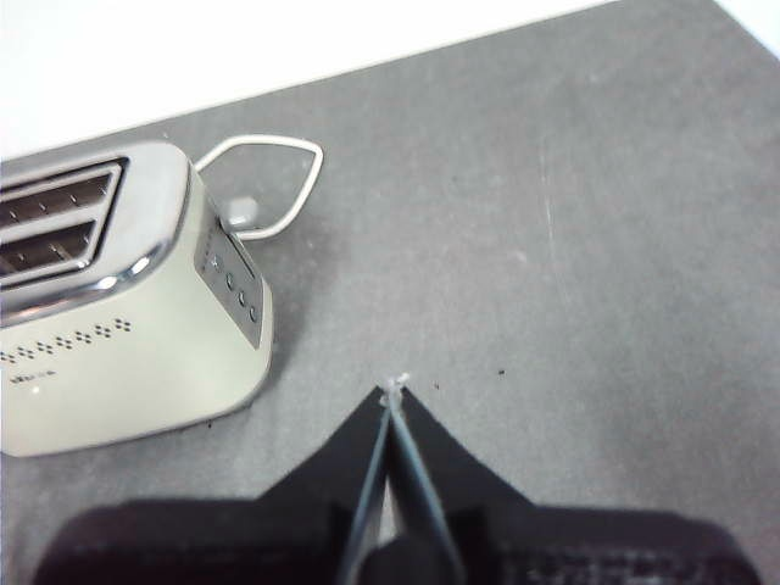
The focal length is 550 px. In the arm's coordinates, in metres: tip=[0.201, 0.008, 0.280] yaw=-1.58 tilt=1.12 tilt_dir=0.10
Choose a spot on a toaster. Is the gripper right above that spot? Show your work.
Toaster: at (137, 310)
Spot straight below the gripper: below the picture
Gap right in the picture: about -0.191 m
Gap up in the picture: about 0.152 m
Picture right, in the arm's axes = (cos(yaw), sin(yaw)) = (cos(-1.58), sin(-1.58)) = (-0.009, -1.000)
Picture up, in the arm's axes = (-sin(yaw), cos(yaw)) = (1.000, -0.009)
Move = gap right * picture right + gap up * picture up = -0.191 * (-0.009, -1.000) + 0.152 * (1.000, -0.009) = (0.154, 0.190) m
New position = tip + move = (0.201, 0.008) + (0.154, 0.190) = (0.355, 0.198) m
Distance to move = sqrt(0.154^2 + 0.190^2) = 0.245 m
Lined up (within 0.02 m)? 0.245 >= 0.02, so no
